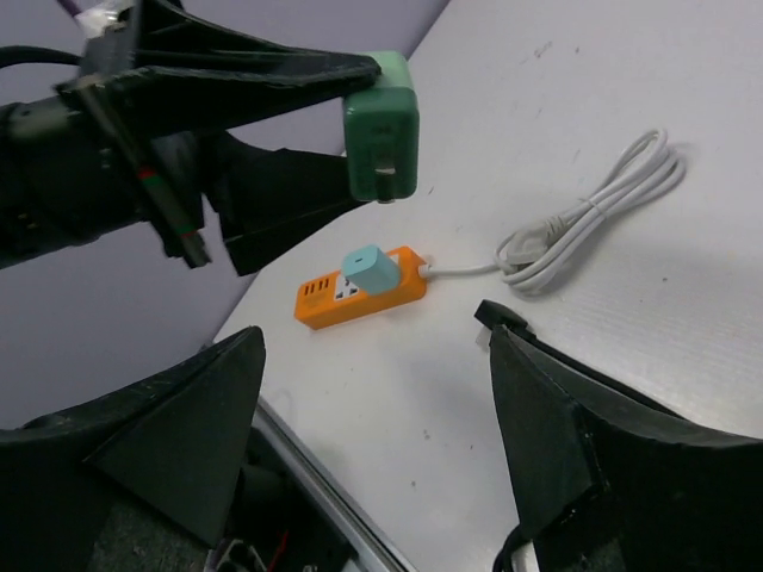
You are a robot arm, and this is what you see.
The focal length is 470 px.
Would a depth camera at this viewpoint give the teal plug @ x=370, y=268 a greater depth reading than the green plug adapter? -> yes
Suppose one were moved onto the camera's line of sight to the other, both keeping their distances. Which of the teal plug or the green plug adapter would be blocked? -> the teal plug
